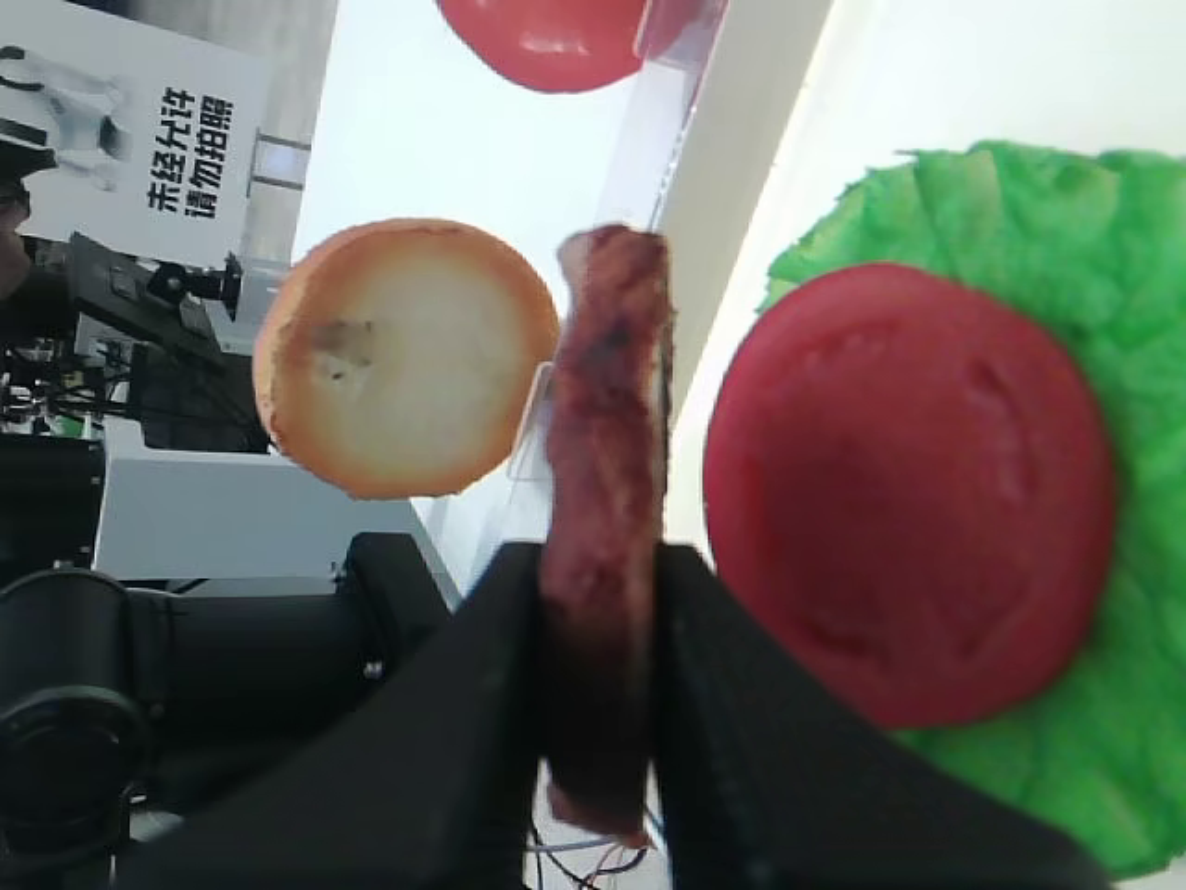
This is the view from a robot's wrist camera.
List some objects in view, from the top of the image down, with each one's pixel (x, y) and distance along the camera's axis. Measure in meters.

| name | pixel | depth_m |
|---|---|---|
| red tomato slice | [540, 45] | 0.243 |
| white sign | [128, 136] | 2.690 |
| green lettuce leaf | [1092, 251] | 0.139 |
| red tomato slice | [908, 481] | 0.152 |

